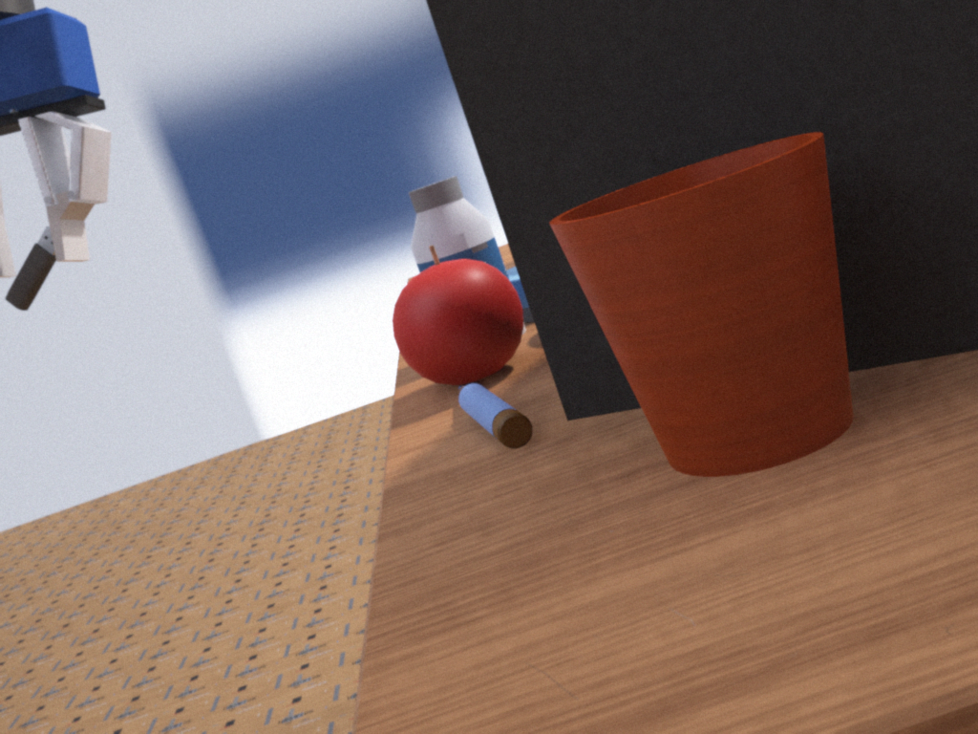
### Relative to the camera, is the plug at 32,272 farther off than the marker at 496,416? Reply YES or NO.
YES

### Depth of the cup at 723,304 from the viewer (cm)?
26.4

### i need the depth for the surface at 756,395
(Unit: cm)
27.3

